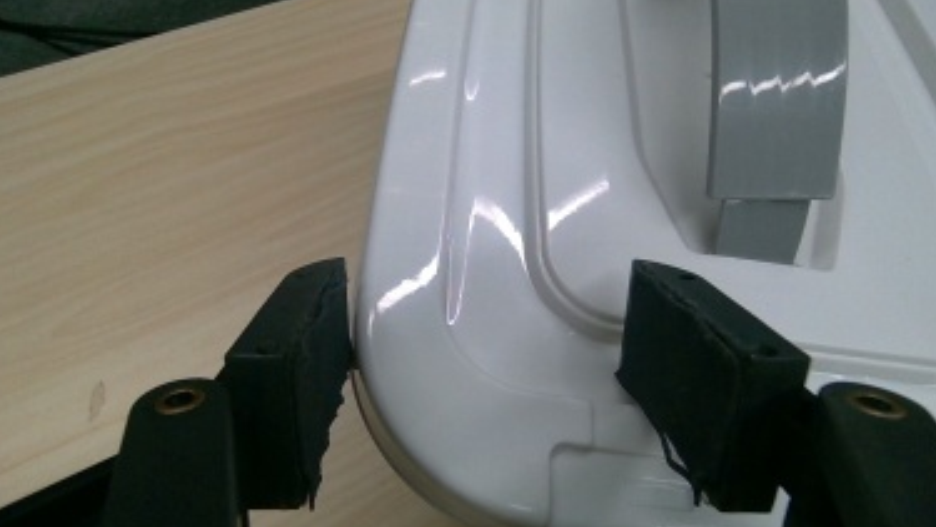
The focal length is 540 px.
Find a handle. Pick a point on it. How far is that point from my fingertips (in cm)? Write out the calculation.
Where the fingertips would meet: at (490, 305), depth ≈ 11.2 cm
Handle: at (775, 98), depth ≈ 12.8 cm
Forward = object depth - fingertip depth = 12.8 - 11.2 = 1.6 cm
Right of the fingertips ≈ 7.0 cm
Down from the fingertips ≈ -4.9 cm
Straight-line distance = √(forward² + right² + down²) = √(1.6² + 7.0² + (-4.9)²) = 8.7 cm
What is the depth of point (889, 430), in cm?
6.0
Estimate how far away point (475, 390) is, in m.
0.096
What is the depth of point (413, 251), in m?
0.110
